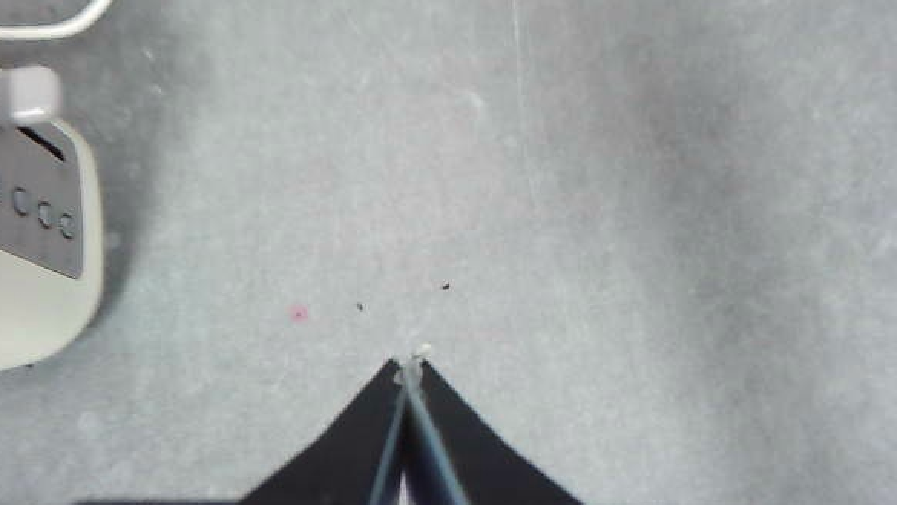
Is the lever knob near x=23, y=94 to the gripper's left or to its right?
left
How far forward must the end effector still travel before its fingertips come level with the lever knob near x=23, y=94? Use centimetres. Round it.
19
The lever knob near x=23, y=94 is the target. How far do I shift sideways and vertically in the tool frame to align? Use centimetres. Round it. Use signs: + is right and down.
(-17, -2)
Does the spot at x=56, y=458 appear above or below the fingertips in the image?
below
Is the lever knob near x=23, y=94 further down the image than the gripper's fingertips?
no
